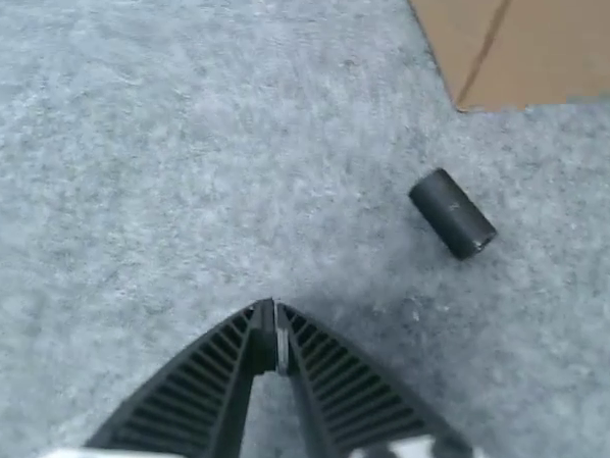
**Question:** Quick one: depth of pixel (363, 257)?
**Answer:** about 184 mm

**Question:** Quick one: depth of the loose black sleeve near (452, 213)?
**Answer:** about 177 mm

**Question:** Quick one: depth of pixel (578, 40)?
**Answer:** about 186 mm

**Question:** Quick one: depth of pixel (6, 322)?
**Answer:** about 166 mm

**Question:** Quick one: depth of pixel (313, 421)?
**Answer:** about 86 mm

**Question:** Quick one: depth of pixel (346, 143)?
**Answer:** about 208 mm

